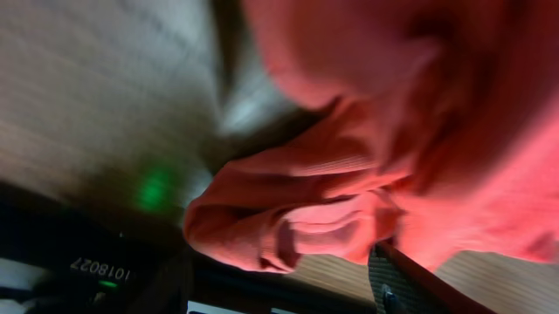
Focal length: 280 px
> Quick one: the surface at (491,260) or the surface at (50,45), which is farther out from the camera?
surface at (491,260)
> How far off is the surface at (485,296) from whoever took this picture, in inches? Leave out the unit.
9.3
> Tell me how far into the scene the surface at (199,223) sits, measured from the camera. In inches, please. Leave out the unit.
4.6
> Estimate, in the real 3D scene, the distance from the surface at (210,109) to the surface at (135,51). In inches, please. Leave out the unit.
1.3
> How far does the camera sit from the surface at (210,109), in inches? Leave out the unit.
4.6
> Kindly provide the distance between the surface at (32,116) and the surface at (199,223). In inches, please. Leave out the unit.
3.3
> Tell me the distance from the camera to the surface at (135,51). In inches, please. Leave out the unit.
4.0
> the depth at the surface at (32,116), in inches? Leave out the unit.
4.6
